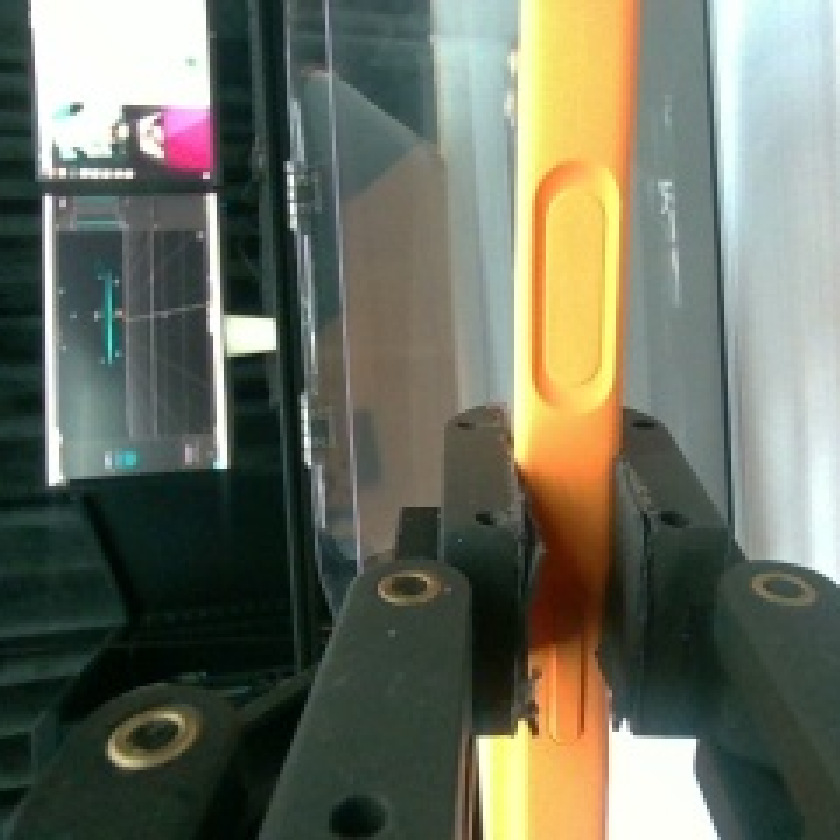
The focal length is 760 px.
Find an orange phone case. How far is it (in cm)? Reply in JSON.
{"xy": [579, 33], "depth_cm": 7.9}
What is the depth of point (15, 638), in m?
1.76
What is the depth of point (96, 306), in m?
1.50
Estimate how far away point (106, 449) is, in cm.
146.3
